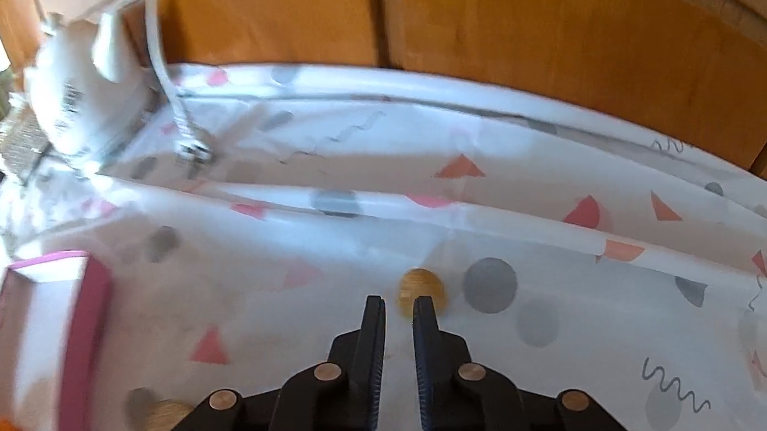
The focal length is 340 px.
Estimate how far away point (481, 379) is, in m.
0.07
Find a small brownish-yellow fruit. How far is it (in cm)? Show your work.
Location: (419, 282)
Edge pixels: (398, 295), (444, 287)
Apparent span = √((444 − 398)² + (295 − 287)²) = 47 px
True span ≈ 2.3 cm
Depth = focal length × true span ÷ apparent span = 340 × 2.3 ÷ 47 = 16.6 cm
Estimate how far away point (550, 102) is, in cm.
23.5
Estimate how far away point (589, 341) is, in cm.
15.5
